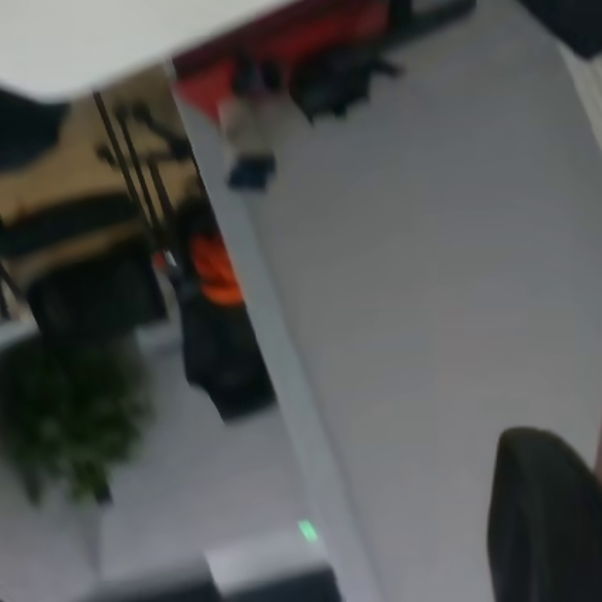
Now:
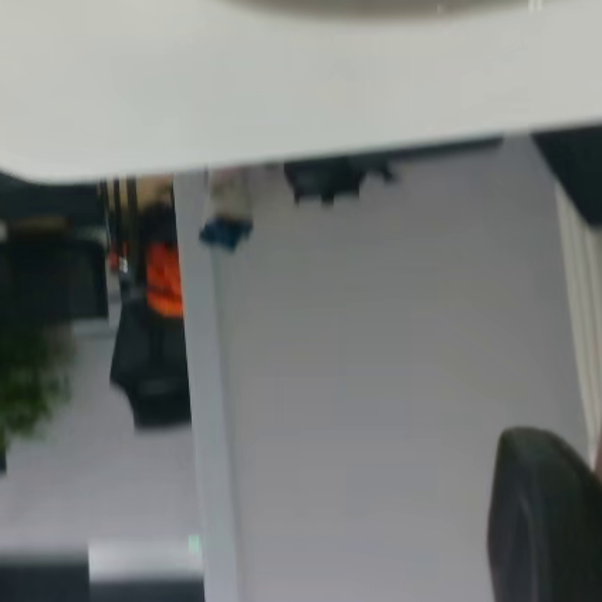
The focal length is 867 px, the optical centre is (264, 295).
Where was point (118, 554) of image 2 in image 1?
[238, 557]
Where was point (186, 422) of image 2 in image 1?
[272, 402]
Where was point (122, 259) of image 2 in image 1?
[168, 257]
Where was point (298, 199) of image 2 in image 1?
[312, 120]
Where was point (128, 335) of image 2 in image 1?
[192, 333]
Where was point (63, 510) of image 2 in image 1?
[175, 523]
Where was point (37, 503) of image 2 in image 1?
[149, 523]
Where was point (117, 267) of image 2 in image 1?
[165, 267]
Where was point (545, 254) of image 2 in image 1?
[568, 107]
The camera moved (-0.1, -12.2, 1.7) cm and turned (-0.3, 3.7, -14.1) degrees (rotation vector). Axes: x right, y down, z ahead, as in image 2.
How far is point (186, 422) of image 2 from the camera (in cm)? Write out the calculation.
In image 1: (272, 402)
Lens distortion: small
With the camera's turn undone = (272, 402) rotated by (0.3, -3.7, 14.1) degrees = (191, 390)
Parallax in y = 390 − 422 = -32 px
Pixels from centre = 390 − 295 = 95 px
Depth = (focal length × move down − pixels from centre × move ahead) ÷ parallax = (867 × (-12.2) − 95 × 1.7) ÷ (-32) = (-10577.4 − 161.5) ÷ (-32) = -10738.9 ÷ (-32) = 335.6 cm
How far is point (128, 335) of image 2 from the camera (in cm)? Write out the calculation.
In image 1: (192, 333)
Lens distortion: small
With the camera's turn undone = (192, 333) rotated by (0.3, -3.7, 14.1) degrees = (129, 303)
Parallax in y = 303 − 335 = -32 px
Pixels from centre = 303 − 295 = 8 px
Depth = (focal length × move down − pixels from centre × move ahead) ÷ parallax = (867 × (-12.2) − 8 × 1.7) ÷ (-32) = (-10577.4 − 13.6) ÷ (-32) = -10591 ÷ (-32) = 331.0 cm
